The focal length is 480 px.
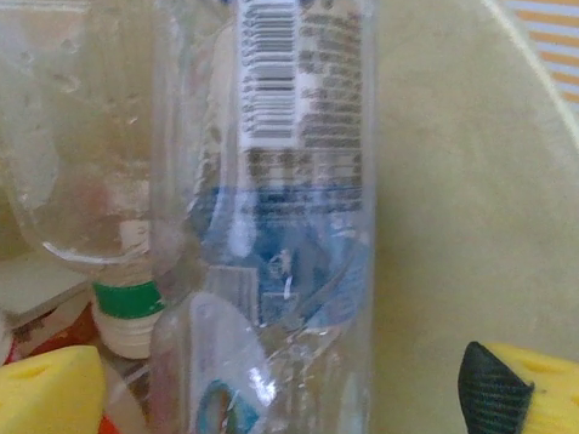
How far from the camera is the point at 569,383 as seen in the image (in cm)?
7.4

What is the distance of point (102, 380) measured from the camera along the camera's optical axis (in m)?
0.095

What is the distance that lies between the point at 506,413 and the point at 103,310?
0.503 ft

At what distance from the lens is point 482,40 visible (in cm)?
12.2

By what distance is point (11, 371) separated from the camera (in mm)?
78

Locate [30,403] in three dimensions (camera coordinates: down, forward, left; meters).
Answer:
(0.027, 0.069, 0.037)

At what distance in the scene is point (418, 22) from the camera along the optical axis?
13.4 centimetres

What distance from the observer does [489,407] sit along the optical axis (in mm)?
85

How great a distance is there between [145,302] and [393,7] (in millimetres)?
137

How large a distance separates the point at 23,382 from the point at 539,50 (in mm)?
232

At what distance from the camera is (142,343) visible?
0.193 meters

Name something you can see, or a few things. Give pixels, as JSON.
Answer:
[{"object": "crumpled clear bottle", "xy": [50, 103]}, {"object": "blue-labelled bottle", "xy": [281, 200]}]

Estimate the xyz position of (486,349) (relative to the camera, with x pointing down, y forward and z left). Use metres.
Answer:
(0.023, 0.086, -0.035)

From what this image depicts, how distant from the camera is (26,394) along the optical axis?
2.78 inches
